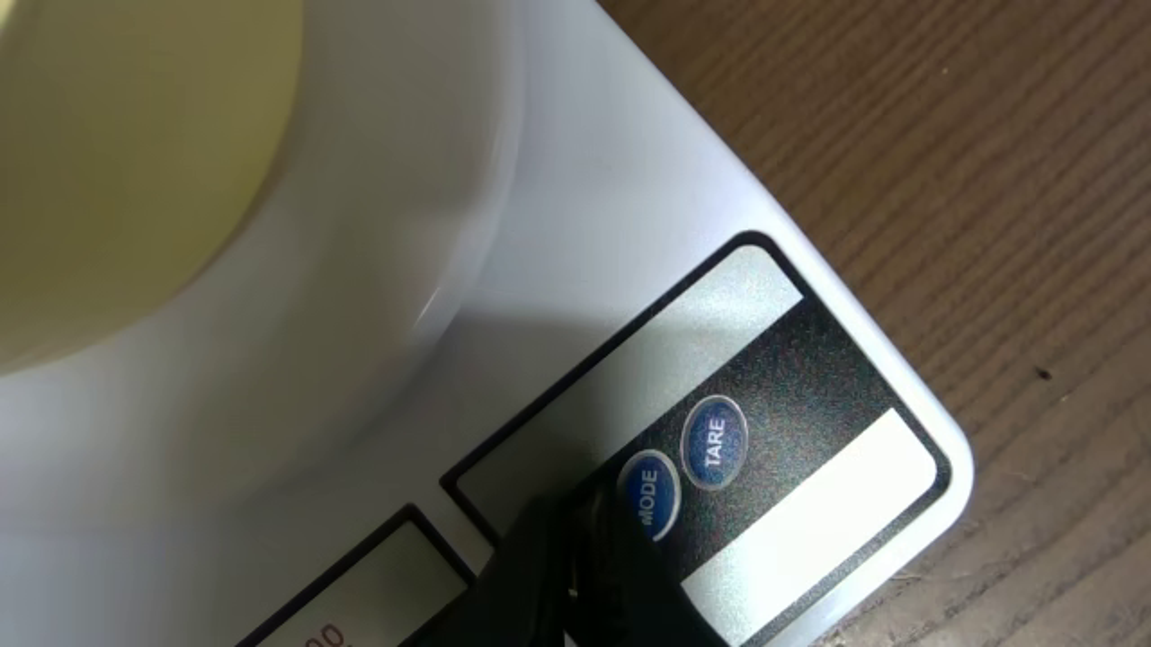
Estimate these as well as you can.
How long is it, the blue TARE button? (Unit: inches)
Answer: 0.6 in
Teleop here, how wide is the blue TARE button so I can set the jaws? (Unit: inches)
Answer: 0.4 in
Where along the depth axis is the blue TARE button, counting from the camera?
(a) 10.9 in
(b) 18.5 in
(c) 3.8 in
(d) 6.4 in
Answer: c
